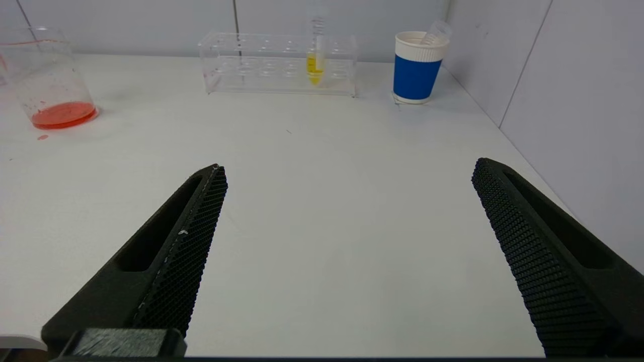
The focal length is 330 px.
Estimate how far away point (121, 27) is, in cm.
63.4
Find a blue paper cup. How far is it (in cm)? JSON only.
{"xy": [419, 57], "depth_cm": 45.7}
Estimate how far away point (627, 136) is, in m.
0.268
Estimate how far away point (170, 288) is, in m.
0.081
